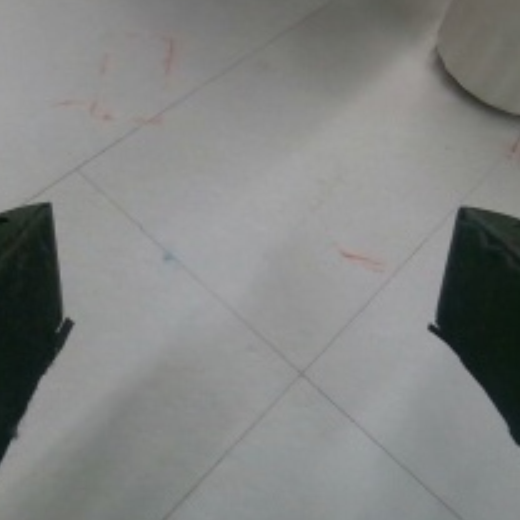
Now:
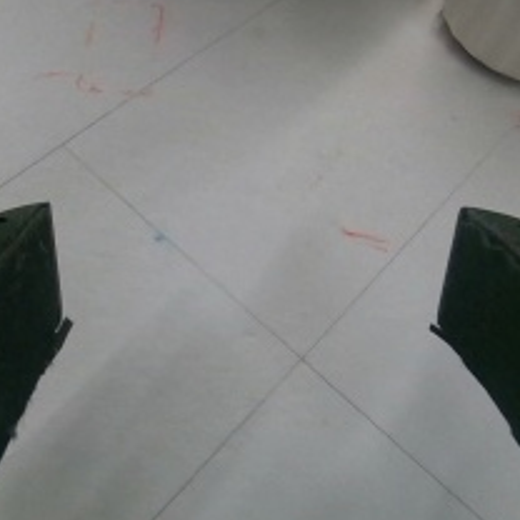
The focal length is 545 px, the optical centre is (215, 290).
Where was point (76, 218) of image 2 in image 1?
[88, 238]
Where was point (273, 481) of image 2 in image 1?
[273, 489]
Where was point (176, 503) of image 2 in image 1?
[180, 509]
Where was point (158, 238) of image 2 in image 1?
[166, 258]
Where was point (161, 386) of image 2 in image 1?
[167, 397]
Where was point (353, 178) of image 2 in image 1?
[352, 203]
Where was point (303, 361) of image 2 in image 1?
[303, 376]
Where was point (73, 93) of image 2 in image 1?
[88, 121]
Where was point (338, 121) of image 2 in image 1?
[338, 149]
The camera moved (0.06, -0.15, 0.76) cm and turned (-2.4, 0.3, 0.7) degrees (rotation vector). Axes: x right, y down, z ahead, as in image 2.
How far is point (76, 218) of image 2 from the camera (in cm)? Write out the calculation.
Same point in image 1: (88, 238)
Lens distortion: small
Without the rotation = (88, 238) rotated by (2.4, -0.3, -0.7) degrees = (84, 216)
Disparity in x = 84 - 76 = 8 px, too small to triangulate
Depth ~ 14.9 cm
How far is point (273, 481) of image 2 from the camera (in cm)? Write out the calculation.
Same point in image 1: (273, 489)
Lens distortion: small
Without the rotation = (273, 489) rotated by (2.4, -0.3, -0.7) degrees = (272, 463)
Disparity in y = 463 - 481 = -18 px
Pixels from centre = 463 - 290 = 173 px
Depth = (focal length * move down - pixels from centre * move ahead) / disparity = (545 * (-0.15) - 173 * 0.76) / (-18) = (-81.75 - 131.48) / (-18) = -213.23 / (-18) = 11.8 cm
